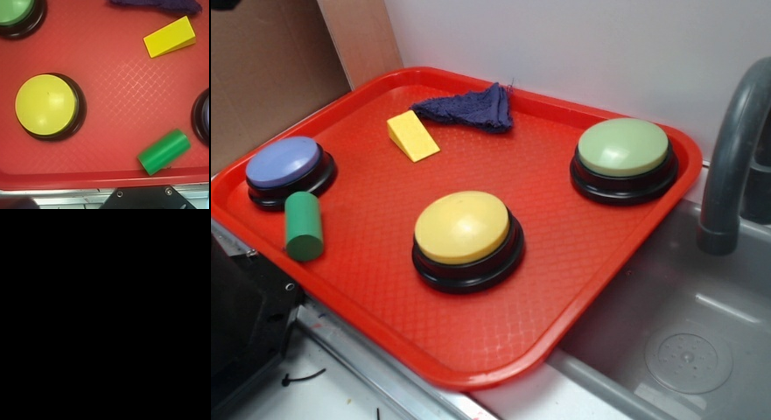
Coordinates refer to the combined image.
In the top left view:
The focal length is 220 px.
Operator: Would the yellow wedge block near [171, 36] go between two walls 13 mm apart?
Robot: No
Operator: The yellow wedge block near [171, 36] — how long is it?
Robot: 60 mm
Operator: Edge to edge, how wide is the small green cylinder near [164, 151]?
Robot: 29 mm
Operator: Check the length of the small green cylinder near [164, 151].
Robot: 61 mm
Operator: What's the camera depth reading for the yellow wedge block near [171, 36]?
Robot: 269 mm
